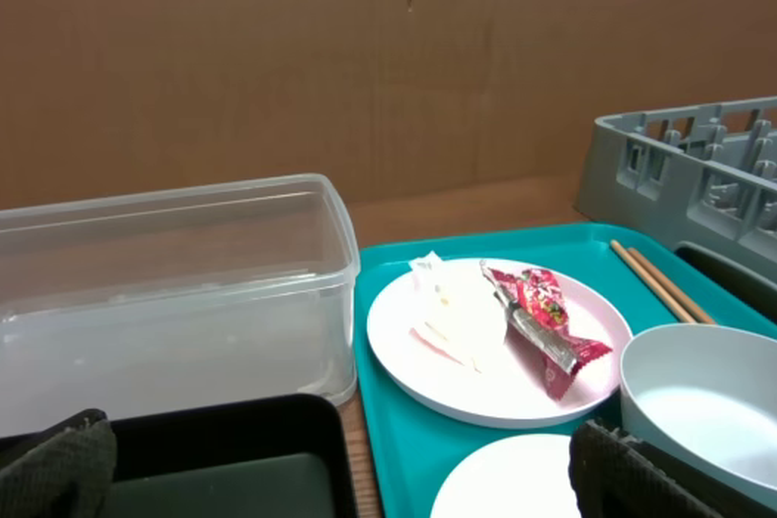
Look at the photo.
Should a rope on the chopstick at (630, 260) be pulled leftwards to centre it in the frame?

yes

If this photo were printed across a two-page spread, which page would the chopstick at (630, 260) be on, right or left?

right

